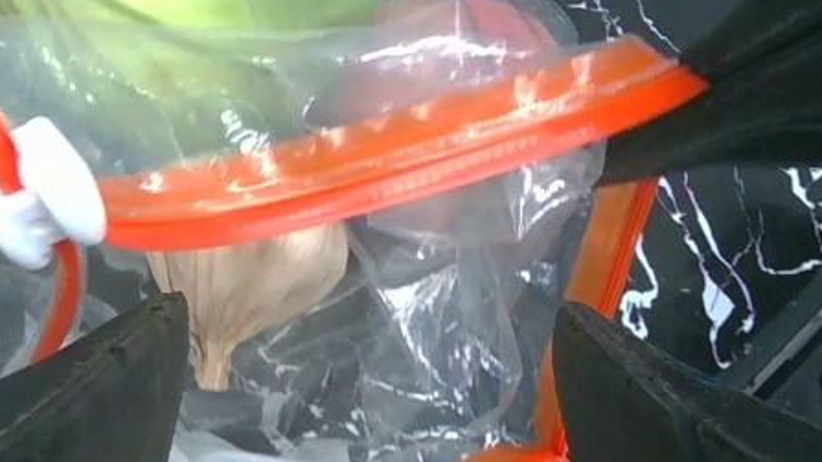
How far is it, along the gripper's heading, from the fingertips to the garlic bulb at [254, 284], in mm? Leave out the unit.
15
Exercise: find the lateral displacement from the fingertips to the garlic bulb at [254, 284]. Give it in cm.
left by 2.4
